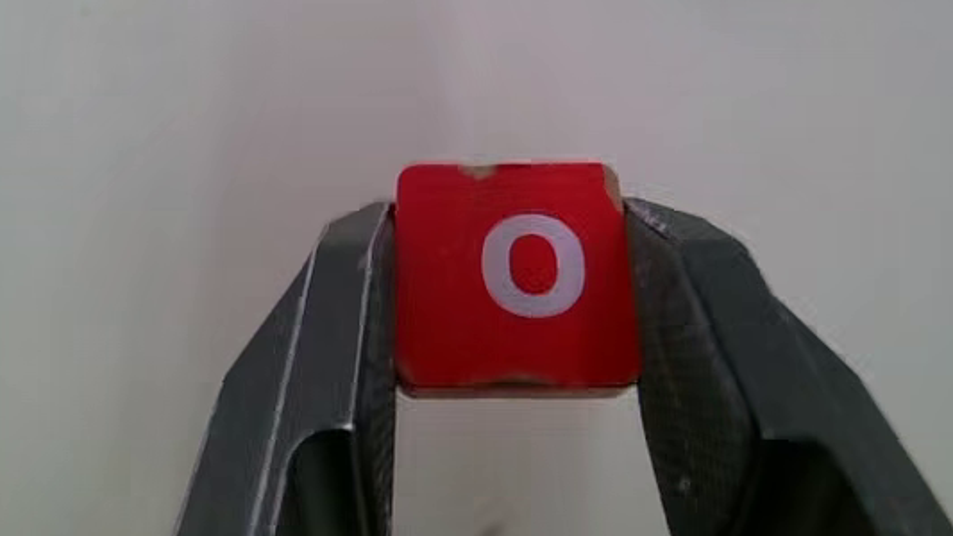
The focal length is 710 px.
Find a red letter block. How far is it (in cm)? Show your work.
Position in the image: (514, 276)
Edge pixels: (515, 165), (518, 385)
Apparent size = √((518 - 515)² + (385 - 165)²) = 220 px
Physical size ≈ 2.9 cm
Distance = focal length × physical size / apparent size = 710 × 2.9 / 220 = 9.4 cm
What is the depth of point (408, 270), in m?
0.092
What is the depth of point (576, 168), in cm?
9.7
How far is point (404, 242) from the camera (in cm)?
9.3
